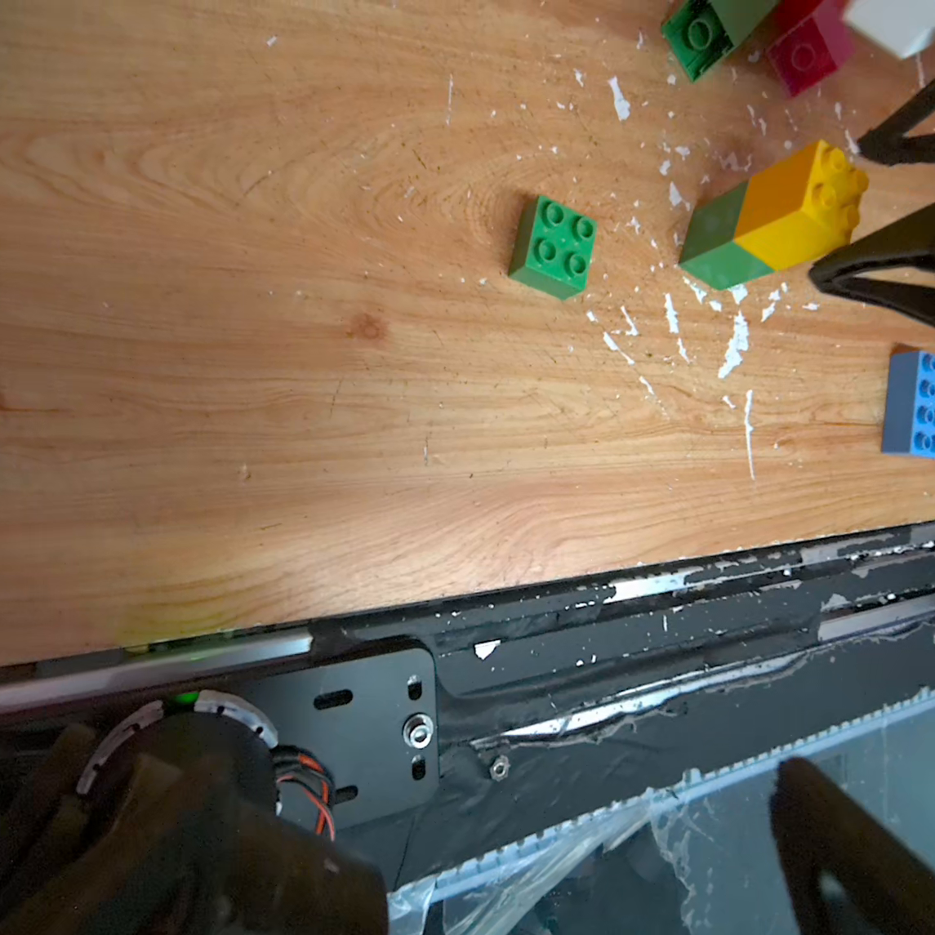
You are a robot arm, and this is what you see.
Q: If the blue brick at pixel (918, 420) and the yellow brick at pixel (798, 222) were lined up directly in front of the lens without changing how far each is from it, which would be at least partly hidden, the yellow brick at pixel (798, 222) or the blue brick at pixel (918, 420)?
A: the blue brick
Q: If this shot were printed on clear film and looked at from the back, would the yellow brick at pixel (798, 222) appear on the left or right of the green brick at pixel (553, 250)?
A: left
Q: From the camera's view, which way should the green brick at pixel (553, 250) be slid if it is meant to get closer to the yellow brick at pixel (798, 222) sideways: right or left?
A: right
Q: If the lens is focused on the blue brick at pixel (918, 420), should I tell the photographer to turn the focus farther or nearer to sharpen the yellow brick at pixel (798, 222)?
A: nearer
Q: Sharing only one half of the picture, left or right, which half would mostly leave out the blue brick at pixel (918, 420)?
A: left
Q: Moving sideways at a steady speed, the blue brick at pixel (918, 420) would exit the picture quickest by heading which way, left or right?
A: right
